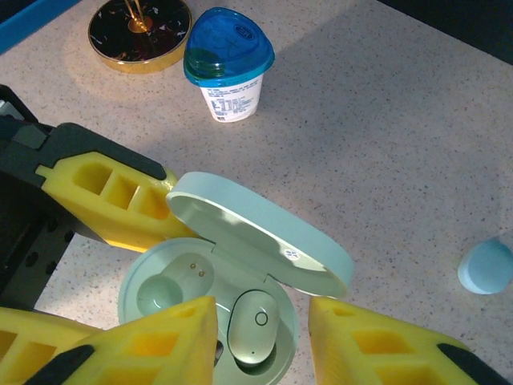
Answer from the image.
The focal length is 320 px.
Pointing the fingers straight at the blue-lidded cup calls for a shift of 3.2 cm to the left and 3.9 cm up.
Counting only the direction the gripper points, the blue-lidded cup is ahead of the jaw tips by 27.6 cm.
